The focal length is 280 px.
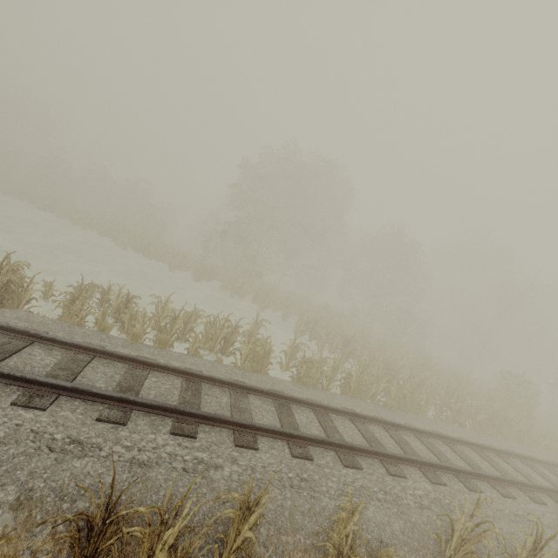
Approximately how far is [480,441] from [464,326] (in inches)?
1097

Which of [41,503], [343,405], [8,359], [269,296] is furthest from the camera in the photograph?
[269,296]

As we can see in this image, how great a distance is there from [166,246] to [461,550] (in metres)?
26.8

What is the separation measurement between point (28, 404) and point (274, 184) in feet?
72.1

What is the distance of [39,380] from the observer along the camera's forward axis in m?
4.74

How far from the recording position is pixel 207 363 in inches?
336

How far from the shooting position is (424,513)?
5742 millimetres

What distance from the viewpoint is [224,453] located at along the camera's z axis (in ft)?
16.5

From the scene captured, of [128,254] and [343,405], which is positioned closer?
[343,405]

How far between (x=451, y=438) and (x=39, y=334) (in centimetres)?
1194

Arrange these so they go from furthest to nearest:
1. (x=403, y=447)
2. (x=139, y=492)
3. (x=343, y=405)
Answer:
(x=343, y=405) > (x=403, y=447) > (x=139, y=492)

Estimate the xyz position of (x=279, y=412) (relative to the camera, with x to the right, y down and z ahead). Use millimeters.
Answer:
(11, 3328, 6938)

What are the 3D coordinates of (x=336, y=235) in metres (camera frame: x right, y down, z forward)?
(6.07, -4.59, 29.66)

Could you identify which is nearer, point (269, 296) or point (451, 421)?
point (451, 421)

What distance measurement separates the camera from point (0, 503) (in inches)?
128

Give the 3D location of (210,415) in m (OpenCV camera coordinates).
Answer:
(-1.36, 2.71, 5.54)

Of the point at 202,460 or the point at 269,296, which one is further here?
the point at 269,296

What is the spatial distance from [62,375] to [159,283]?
14393mm

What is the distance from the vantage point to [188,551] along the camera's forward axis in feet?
10.9

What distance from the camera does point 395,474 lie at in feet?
20.6

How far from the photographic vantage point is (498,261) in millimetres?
34375
